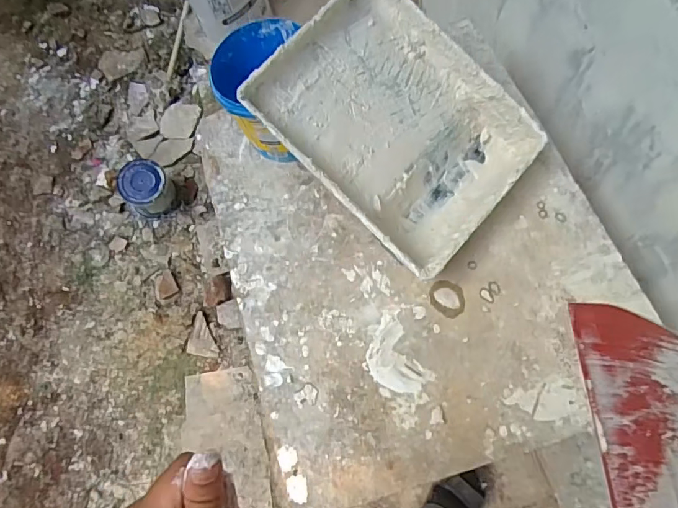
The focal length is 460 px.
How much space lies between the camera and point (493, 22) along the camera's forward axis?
0.997m

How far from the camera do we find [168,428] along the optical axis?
128.9cm

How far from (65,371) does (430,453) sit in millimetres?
1220

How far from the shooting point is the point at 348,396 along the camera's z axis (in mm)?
638

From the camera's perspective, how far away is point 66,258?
1516mm

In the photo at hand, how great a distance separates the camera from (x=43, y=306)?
4.826 ft

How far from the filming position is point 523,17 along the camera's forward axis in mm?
871

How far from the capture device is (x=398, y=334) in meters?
0.659

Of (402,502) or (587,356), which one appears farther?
(402,502)

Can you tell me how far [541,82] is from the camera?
2.874 feet

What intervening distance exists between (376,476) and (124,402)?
39.79 inches

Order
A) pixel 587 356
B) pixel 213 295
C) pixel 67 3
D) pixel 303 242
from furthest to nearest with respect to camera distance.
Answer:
1. pixel 67 3
2. pixel 213 295
3. pixel 303 242
4. pixel 587 356

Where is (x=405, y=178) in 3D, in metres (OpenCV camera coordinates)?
(0.097, -0.110, 0.675)

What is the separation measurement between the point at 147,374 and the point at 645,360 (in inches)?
54.08

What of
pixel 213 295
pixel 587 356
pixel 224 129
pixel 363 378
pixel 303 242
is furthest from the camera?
pixel 213 295

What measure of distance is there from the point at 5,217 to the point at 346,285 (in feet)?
5.005

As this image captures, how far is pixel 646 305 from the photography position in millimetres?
644

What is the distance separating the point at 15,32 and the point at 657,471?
8.589 ft

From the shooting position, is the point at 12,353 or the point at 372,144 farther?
the point at 12,353

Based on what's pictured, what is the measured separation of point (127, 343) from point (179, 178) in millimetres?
569

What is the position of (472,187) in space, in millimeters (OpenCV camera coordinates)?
(206, -102, 717)

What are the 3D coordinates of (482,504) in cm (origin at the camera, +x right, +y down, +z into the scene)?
(31.1, 54.2, 102.0)
